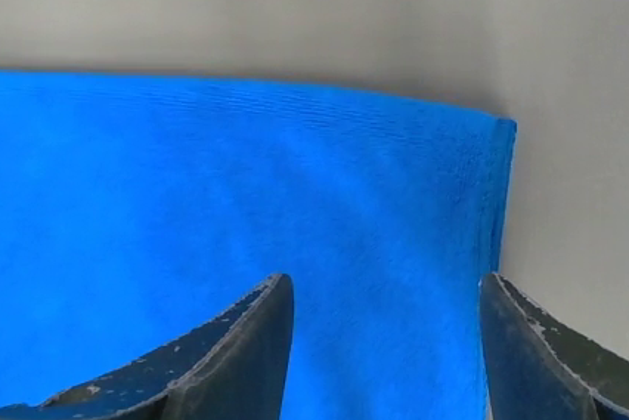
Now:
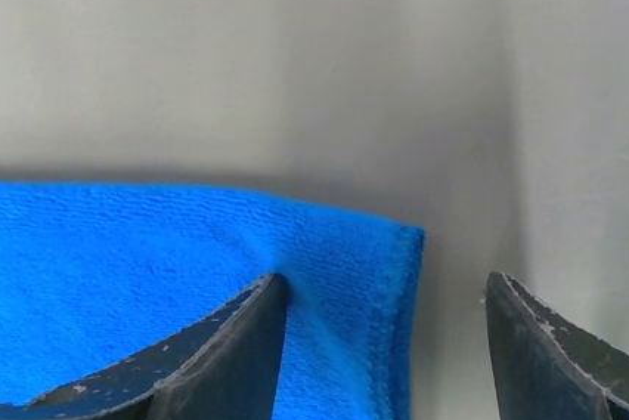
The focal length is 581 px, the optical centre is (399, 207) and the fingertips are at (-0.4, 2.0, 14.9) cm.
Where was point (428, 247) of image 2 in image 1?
[520, 138]
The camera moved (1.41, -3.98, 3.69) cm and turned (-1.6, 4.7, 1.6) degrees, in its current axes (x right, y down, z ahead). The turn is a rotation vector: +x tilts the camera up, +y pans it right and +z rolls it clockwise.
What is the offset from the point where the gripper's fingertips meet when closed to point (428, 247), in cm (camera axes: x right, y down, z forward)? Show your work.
Same point in image 1: (520, 138)
Lens distortion: small
Without the rotation = (520, 138) rotated by (1.6, -4.7, -1.6) degrees = (469, 120)
Disparity in y = 120 - 247 = -127 px
Pixels from centre = 120 - 207 = -87 px
Depth = (focal length × move down - pixels from centre × move ahead) / disparity = (581 × (-3.98) - (-87) × 3.69) / (-127) = (-2312.38 - (-321.03)) / (-127) = -1991.35 / (-127) = 15.7 cm
Right of the camera = (x - centre x) × depth / focal length = (428 - 399) × 15.7 / 581 = 0.8 cm
Down from the camera = (y - centre y) × depth / focal length = (247 - 207) × 15.7 / 581 = 1.1 cm
From the fingertips = (right, down, depth) - fingertips = (0.8, 1.1, 15.7) - (-0.4, 2.0, 14.9) = (1.2, -0.9, 0.8) cm
Would closing now pinch that exact spot? maybe
